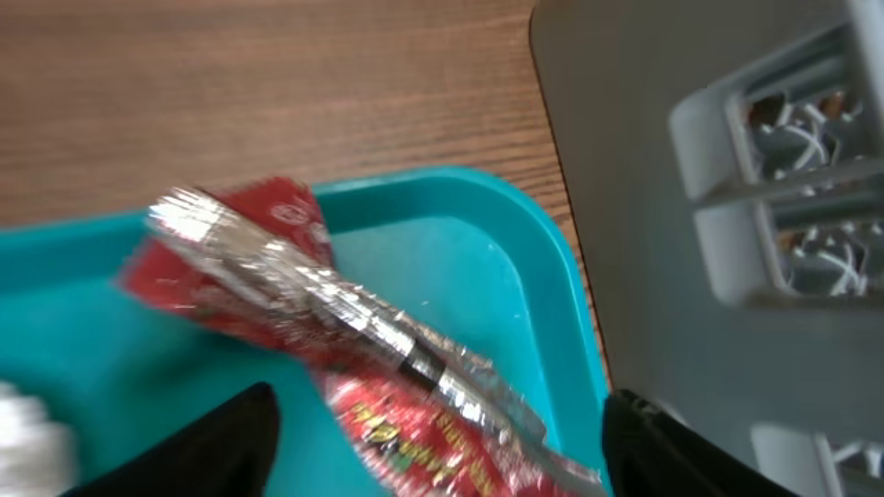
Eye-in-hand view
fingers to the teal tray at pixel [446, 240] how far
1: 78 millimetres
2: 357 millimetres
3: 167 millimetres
1
